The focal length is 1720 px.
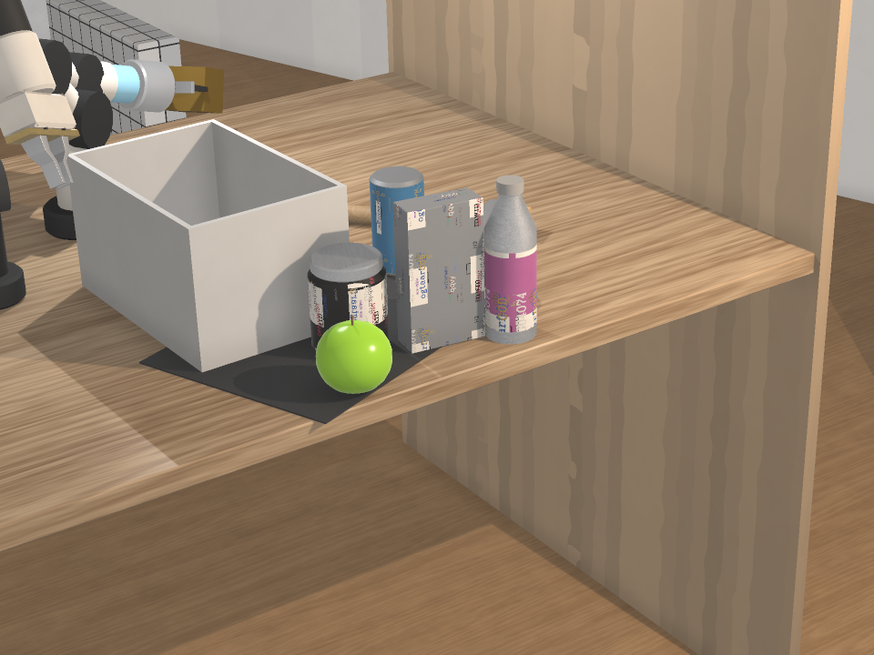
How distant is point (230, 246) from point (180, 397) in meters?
0.170

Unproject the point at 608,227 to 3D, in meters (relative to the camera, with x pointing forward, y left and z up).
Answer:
(2.244, -0.223, 0.130)

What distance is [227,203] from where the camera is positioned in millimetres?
2163

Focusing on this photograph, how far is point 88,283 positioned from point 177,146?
0.200m

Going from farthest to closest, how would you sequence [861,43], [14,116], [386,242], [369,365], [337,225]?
[861,43], [386,242], [337,225], [369,365], [14,116]

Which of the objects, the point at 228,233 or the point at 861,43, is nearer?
the point at 228,233

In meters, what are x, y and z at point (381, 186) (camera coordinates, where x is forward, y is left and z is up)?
(2.066, 0.066, 0.169)

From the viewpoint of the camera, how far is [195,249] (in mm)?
1833

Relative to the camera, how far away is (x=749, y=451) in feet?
7.750

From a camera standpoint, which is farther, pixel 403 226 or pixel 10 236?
pixel 10 236

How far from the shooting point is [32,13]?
5.073 metres

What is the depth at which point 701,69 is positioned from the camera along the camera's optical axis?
2.238 m

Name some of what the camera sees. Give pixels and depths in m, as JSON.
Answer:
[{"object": "box", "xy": [440, 269], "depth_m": 1.895}, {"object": "bottle", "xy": [510, 266], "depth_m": 1.900}]

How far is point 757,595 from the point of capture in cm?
243.3

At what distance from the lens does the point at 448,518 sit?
2952 mm

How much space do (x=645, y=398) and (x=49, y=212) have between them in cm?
89.6

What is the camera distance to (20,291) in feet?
6.793

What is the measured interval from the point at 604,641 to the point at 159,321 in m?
1.007
